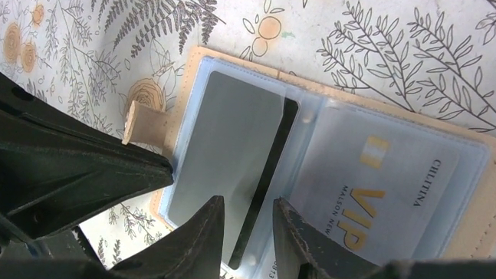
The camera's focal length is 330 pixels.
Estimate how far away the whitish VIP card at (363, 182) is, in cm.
12.2
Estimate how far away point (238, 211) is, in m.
0.161
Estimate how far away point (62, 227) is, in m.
0.176
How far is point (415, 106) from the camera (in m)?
0.126
